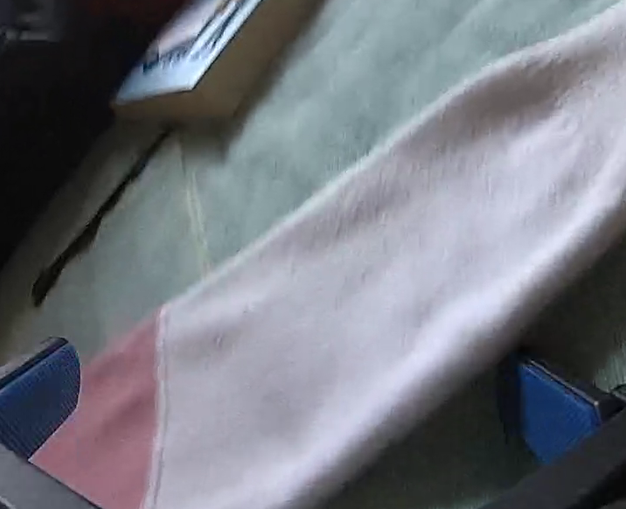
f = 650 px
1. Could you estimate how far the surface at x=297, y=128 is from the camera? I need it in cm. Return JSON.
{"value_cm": 28.8}
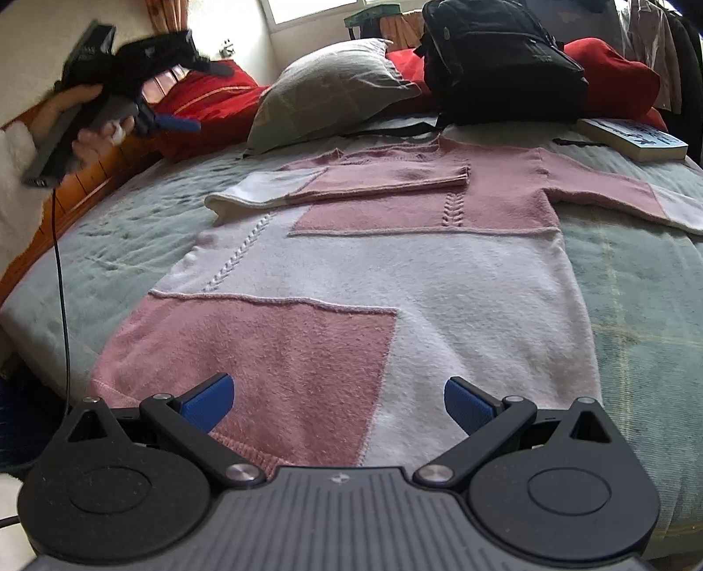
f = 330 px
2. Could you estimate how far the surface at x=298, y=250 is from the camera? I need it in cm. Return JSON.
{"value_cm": 33.2}
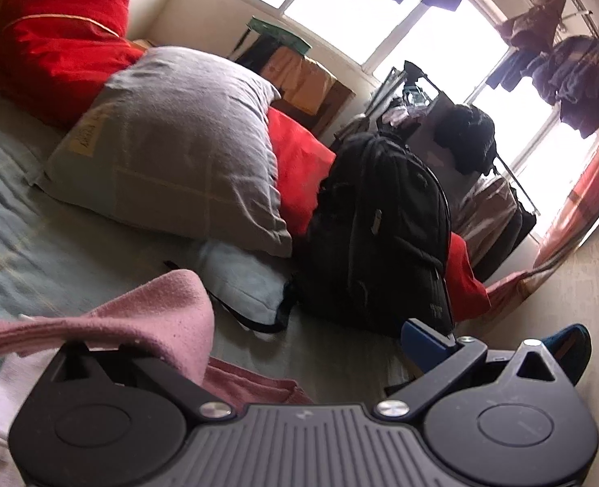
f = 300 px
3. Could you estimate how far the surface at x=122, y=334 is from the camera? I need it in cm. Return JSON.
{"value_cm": 8.0}
